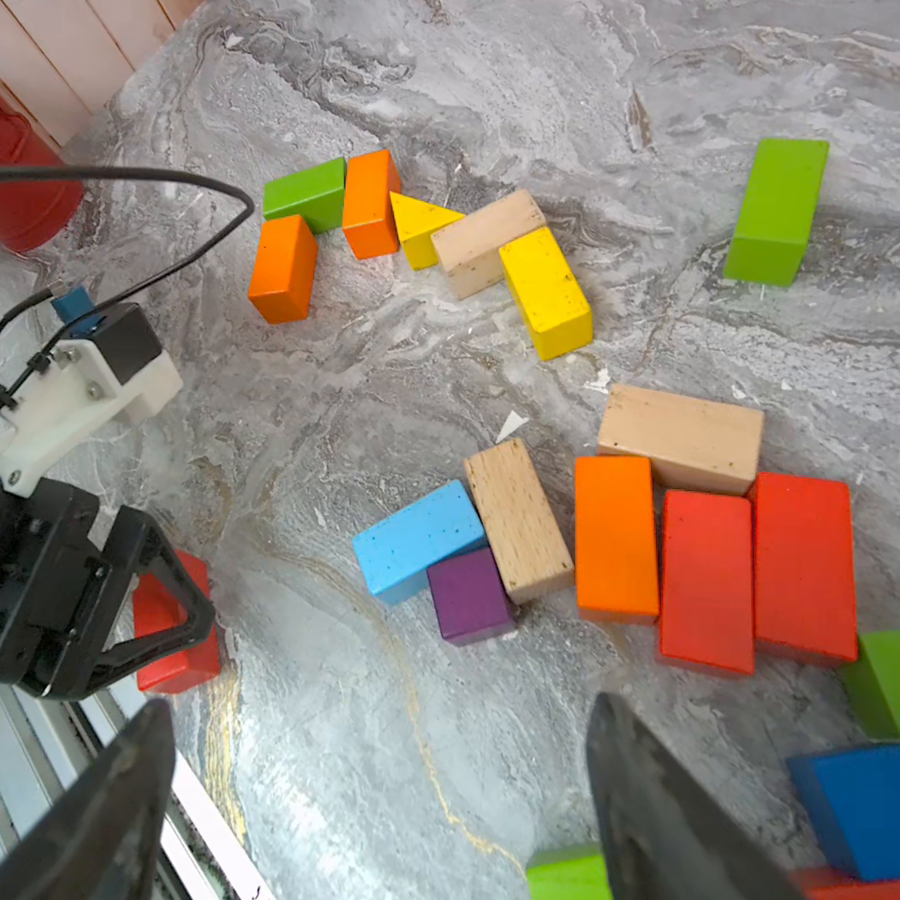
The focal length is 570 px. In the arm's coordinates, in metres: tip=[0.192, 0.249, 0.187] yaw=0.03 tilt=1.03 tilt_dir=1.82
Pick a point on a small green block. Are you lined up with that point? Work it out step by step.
Small green block: pixel (566, 888)
Spot straight below the gripper: (528, 753)
Offset right in the picture ≈ 0.012 m
Offset up in the picture ≈ -0.037 m
Picture right, in the arm's axes = (cos(yaw), sin(yaw)) = (cos(0.03), sin(0.03)) = (1.000, 0.030)
Picture up, in the arm's axes = (-sin(yaw), cos(yaw)) = (-0.030, 1.000)
Move = offset right × picture right + offset up × picture up = 0.012 × (1.000, 0.030) + (-0.037) × (-0.030, 1.000) = (0.013, -0.037) m
Goal = tip + move = (0.192, 0.249) + (0.013, -0.037) = (0.205, 0.212) m
Distance to move = √(0.013² + (-0.037)²) = 0.039 m
Lined up (within 0.02 m)? 0.039 ≥ 0.02, so no
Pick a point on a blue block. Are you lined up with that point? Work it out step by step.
Blue block: pixel (877, 813)
Spot straight below the gripper: (528, 753)
Offset right in the picture ≈ 0.107 m
Offset up in the picture ≈ -0.014 m
Picture right, in the arm's axes = (cos(yaw), sin(yaw)) = (cos(0.03), sin(0.03)) = (1.000, 0.030)
Picture up, in the arm's axes = (-sin(yaw), cos(yaw)) = (-0.030, 1.000)
Move = offset right × picture right + offset up × picture up = 0.107 × (1.000, 0.030) + (-0.014) × (-0.030, 1.000) = (0.107, -0.011) m
Goal = tip + move = (0.192, 0.249) + (0.107, -0.011) = (0.299, 0.238) m
Distance to move = √(0.107² + (-0.011)²) = 0.108 m
Lined up (within 0.02 m)? 0.108 ≥ 0.02, so no
